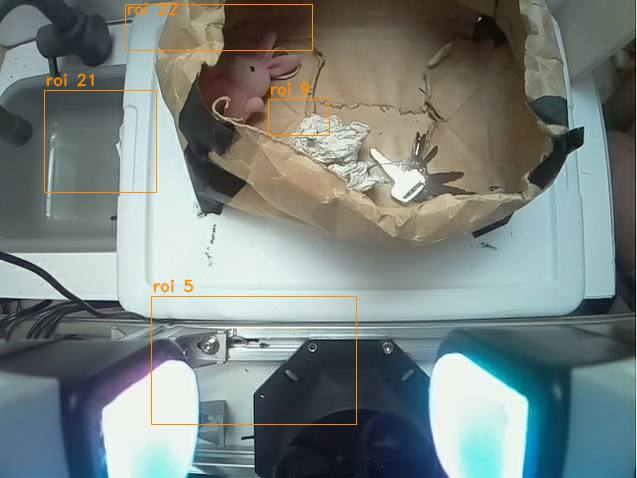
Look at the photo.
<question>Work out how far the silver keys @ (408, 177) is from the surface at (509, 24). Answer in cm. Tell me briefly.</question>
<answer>My estimate is 13.6 cm.</answer>
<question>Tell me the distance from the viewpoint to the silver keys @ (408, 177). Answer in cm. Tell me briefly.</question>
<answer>The depth is 28.2 cm.</answer>
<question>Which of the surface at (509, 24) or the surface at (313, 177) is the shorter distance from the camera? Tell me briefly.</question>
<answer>The closer one is the surface at (313, 177).</answer>
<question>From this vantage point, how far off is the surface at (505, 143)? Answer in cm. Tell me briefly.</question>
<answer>Approximately 27.4 cm.</answer>
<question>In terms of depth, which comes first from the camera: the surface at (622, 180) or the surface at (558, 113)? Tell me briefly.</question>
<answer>That's the surface at (558, 113).</answer>
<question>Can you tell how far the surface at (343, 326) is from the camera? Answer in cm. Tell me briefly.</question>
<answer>Around 27.7 cm.</answer>
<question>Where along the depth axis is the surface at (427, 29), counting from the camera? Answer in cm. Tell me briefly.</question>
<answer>Looks like 28.5 cm.</answer>
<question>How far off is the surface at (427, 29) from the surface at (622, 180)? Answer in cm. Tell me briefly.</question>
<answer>I get 23.3 cm.</answer>
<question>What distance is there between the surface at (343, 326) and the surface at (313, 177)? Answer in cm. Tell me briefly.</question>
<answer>14.9 cm or so.</answer>
